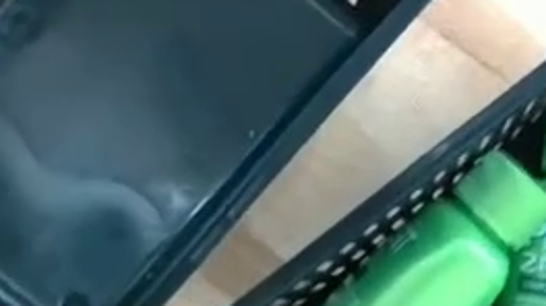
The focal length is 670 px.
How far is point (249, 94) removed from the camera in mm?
204

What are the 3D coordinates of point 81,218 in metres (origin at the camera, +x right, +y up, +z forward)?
(-0.054, -0.020, 0.208)

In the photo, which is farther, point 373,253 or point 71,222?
point 71,222

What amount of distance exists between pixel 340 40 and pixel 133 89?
0.06 m

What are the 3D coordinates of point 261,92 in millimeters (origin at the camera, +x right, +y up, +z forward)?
(-2, 17, 203)

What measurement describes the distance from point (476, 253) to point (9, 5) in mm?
150

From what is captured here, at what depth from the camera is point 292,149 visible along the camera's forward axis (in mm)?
152

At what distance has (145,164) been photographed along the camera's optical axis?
20.7cm

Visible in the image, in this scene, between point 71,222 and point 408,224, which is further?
point 71,222

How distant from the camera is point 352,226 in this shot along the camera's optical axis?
147 millimetres

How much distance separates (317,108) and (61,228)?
97 millimetres

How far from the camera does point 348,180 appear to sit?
20.1cm

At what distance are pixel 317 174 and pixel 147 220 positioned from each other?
5.1 cm

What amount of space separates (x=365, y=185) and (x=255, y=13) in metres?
0.06

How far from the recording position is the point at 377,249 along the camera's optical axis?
0.554ft

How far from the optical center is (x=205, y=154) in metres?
0.20

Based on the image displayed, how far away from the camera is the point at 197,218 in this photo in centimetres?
20.2

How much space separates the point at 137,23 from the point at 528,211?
0.407 ft

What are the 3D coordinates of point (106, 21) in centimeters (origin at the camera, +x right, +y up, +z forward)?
(-4.6, 3.7, 21.1)

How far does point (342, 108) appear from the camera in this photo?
0.20 m
